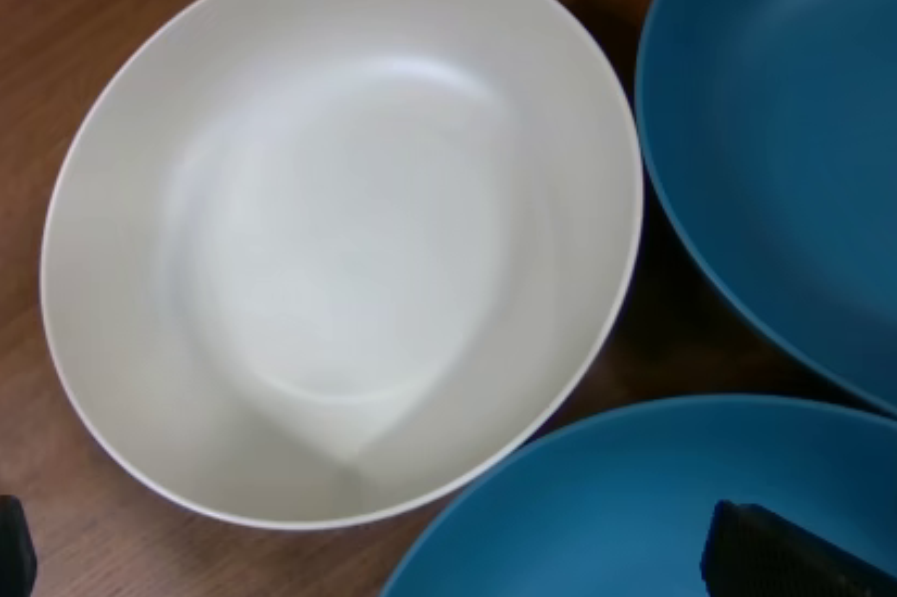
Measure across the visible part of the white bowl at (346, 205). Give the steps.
Physical size: about 20.0 cm
Opposite edges: (82, 419), (598, 51)
Apparent size = sqrt((598 - 82)^2 + (419 - 51)^2) = 634 px
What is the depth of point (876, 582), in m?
0.069
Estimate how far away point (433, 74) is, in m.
0.281
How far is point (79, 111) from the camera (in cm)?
33.5
